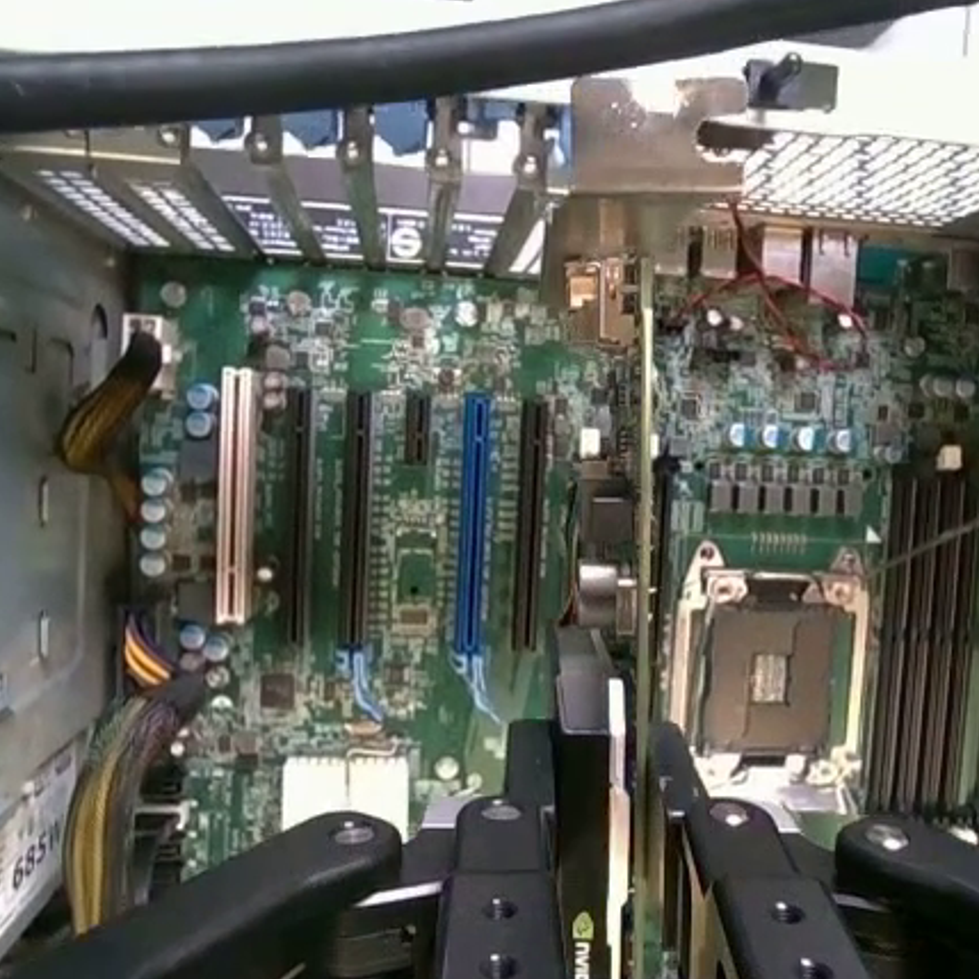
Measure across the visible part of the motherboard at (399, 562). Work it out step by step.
True size ≈ 27.1 cm
Edge pixels: (135, 567), (882, 553)
Apparent size = √((882 - 135)² + (567 - 553)²) = 747 px
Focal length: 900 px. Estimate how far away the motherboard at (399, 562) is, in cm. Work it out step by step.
Distance from the camera = focal length × true size / apparent size = 900 × 27.1 / 747 = 32.7 cm
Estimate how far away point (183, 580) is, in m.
0.310
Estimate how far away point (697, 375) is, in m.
0.329
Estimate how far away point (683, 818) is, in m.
0.115
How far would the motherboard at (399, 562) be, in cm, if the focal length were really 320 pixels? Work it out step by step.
Distance from the camera = focal length × true size / apparent size = 320 × 27.1 / 747 = 11.6 cm
